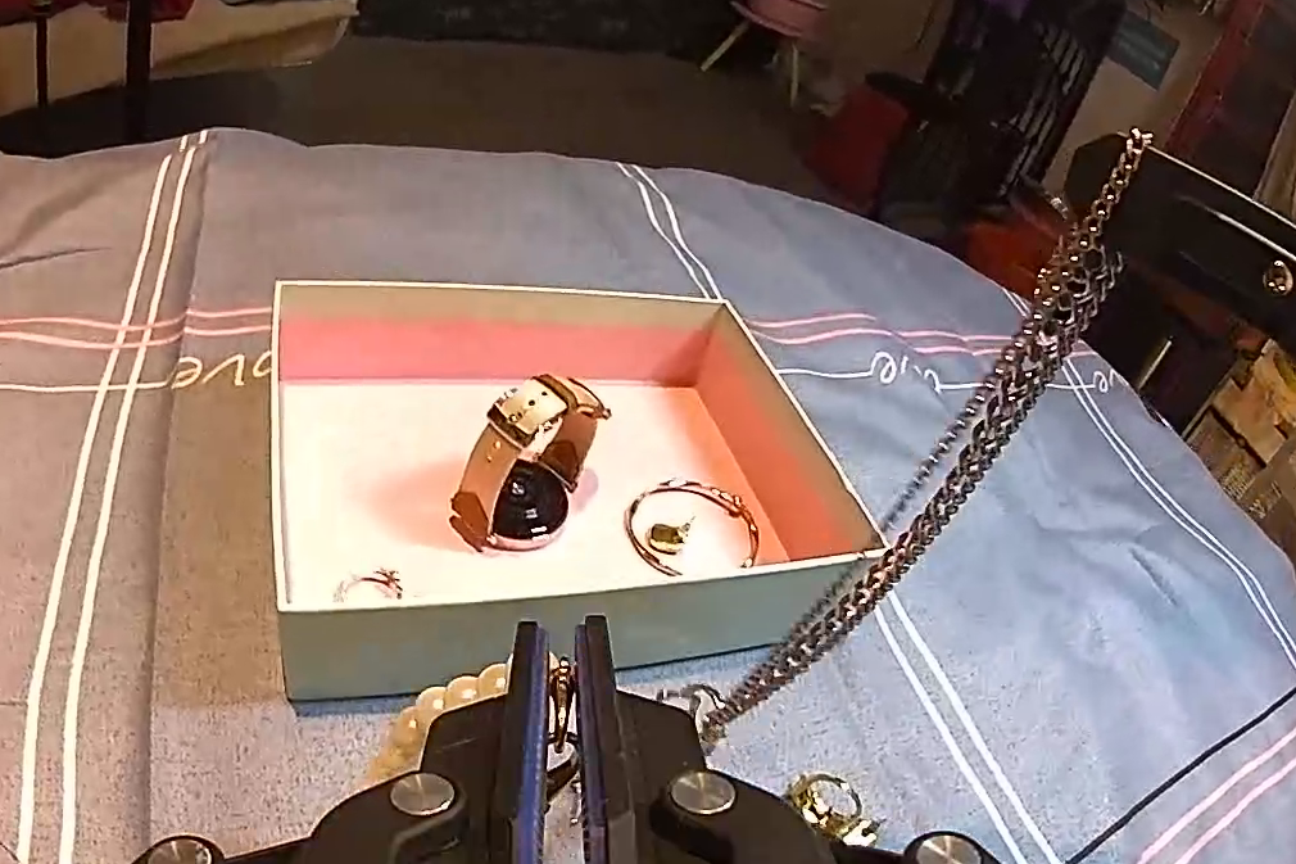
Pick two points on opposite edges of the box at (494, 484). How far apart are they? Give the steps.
Actual size ≈ 21.2 cm
Edge pixels: (272, 492), (840, 473)
Size in the image = √((840 − 272)² + (492 − 473)²) = 568 px
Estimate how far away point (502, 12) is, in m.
2.34
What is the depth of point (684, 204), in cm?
52.8
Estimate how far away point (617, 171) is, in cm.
54.8
